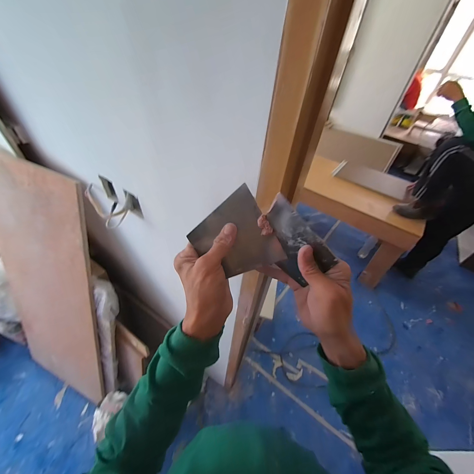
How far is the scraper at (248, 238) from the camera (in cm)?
29.1
